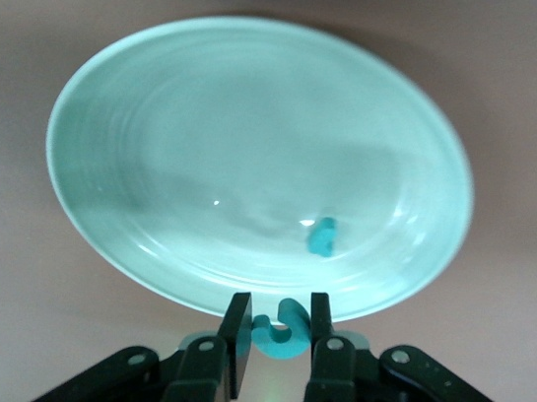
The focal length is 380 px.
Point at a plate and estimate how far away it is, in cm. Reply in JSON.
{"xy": [232, 155], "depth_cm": 19.0}
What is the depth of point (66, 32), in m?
0.157
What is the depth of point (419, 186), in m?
0.186
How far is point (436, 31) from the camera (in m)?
0.146
